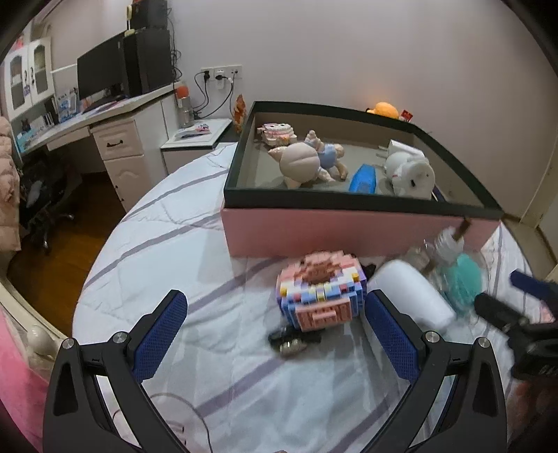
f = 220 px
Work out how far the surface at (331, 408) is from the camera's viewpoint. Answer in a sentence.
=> Looking through the camera, the surface at (331, 408) is about 83mm away.
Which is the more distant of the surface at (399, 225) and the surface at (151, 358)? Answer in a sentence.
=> Comparing the surface at (151, 358) and the surface at (399, 225), the more distant object is the surface at (399, 225).
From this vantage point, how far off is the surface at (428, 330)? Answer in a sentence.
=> The surface at (428, 330) sits 77mm from the camera.
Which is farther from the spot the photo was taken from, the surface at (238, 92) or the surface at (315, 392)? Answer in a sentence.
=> Between the surface at (238, 92) and the surface at (315, 392), the greater distance from the camera belongs to the surface at (238, 92).
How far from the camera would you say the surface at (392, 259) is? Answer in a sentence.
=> As far as I can tell, the surface at (392, 259) is 157mm from the camera.
